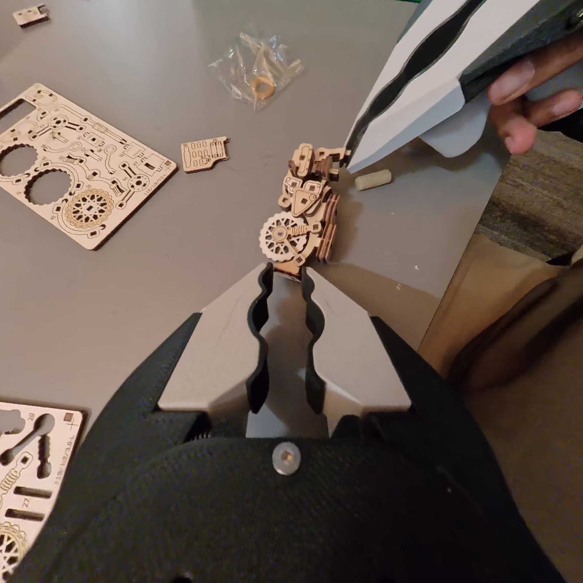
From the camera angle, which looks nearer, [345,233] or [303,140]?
[345,233]

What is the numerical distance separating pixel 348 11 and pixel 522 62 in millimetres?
236

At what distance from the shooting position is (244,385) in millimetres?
68

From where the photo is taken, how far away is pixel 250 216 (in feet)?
0.592

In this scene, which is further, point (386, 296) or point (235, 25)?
point (235, 25)

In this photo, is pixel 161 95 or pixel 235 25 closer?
pixel 161 95

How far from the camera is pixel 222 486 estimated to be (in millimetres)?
46

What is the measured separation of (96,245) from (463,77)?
229 millimetres

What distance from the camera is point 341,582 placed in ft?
0.120

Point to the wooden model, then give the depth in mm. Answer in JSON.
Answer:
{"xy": [301, 214], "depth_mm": 150}

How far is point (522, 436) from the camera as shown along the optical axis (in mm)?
129

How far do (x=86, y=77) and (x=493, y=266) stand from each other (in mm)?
419

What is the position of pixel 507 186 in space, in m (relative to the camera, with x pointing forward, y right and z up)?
(1.048, 0.927, 0.448)

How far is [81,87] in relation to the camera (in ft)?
0.719

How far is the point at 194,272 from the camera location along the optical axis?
0.167m

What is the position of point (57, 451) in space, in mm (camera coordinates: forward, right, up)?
(133, -128, -87)

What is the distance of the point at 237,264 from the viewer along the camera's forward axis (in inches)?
6.67
